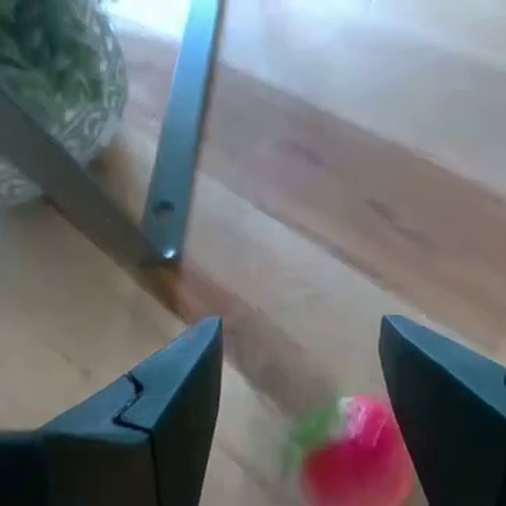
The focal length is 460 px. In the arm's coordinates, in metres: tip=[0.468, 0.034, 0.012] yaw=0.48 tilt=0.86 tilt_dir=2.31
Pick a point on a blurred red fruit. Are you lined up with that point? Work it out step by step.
Blurred red fruit: at (360, 453)
Spot straight below the gripper: (323, 348)
Offset right in the image ~ 0.008 m
Offset up in the image ~ -0.027 m
Image right, in the arm's axes = (cos(yaw), sin(yaw)) = (cos(0.48), sin(0.48)) = (0.887, 0.462)
Image up, in the arm's axes = (-sin(yaw), cos(yaw)) = (-0.462, 0.887)
Move = offset right * image right + offset up * image up = 0.008 * (0.887, 0.462) + (-0.027) * (-0.462, 0.887) = (0.020, -0.020) m
Target = tip + move = (0.468, 0.034) + (0.020, -0.020) = (0.488, 0.014) m
Distance to move = sqrt(0.020**2 + (-0.020)**2) = 0.028 m
Lined up (within 0.02 m)? 0.028 >= 0.02, so no
